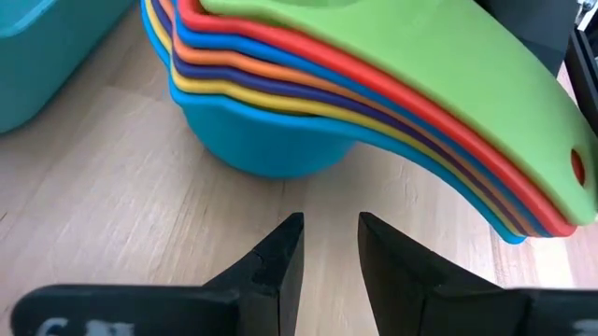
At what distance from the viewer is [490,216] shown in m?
0.08

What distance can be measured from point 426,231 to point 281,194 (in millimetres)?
69

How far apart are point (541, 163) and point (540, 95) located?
20mm

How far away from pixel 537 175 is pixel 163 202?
117mm

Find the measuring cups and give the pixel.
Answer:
(375,103)

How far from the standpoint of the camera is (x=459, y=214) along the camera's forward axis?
0.486ft

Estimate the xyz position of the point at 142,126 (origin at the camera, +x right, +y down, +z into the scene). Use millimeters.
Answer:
(-65, -18, 123)

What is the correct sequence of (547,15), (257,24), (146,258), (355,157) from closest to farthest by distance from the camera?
(257,24) < (547,15) < (146,258) < (355,157)

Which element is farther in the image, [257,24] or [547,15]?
[547,15]

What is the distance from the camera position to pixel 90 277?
0.10m

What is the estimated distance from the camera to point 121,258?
103 mm

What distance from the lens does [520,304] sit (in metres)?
0.04

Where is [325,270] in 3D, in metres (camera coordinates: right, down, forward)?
(0.009, 0.039, 0.119)

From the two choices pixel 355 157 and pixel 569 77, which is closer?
pixel 355 157

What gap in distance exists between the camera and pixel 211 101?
0.08 meters

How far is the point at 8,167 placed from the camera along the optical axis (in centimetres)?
10.5

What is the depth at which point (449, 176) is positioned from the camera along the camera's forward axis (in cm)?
8.1

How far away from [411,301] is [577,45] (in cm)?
30.8
